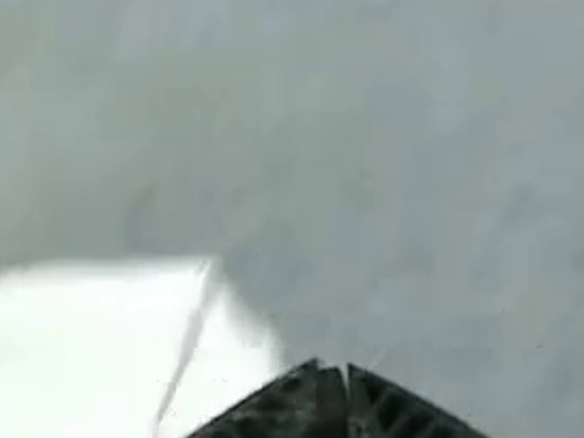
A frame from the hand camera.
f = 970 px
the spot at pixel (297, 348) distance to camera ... 14.7 in.
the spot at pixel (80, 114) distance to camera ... 16.2 in.
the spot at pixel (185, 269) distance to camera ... 15.2 in.
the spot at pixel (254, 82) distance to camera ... 16.4 in.
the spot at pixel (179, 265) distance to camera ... 15.2 in.
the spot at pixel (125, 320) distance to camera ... 14.7 in.
